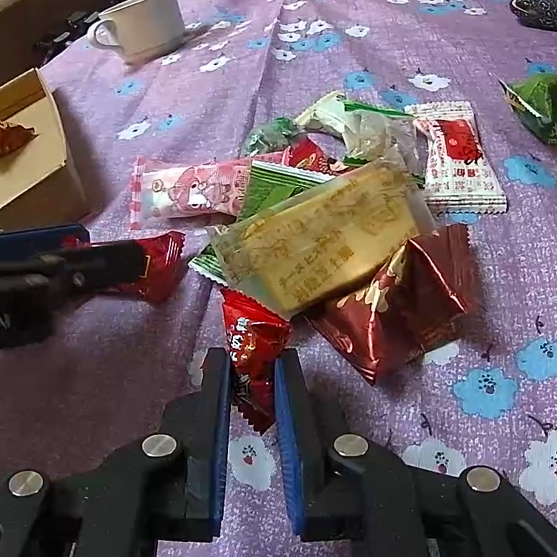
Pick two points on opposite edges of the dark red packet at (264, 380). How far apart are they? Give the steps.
True size ~ 3.7 cm
Endpoints: (254, 300), (270, 426)
Apparent size = sqrt((270 - 254)**2 + (426 - 300)**2) = 127 px
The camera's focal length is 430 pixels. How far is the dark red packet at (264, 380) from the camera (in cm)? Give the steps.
Distance from the camera = focal length * true size / apparent size = 430 * 3.7 / 127 = 12.5 cm
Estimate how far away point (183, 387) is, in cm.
16.0
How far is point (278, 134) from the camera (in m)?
0.242
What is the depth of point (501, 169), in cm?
18.1
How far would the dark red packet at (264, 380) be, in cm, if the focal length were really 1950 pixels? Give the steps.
Distance from the camera = focal length * true size / apparent size = 1950 * 3.7 / 127 = 56.8 cm
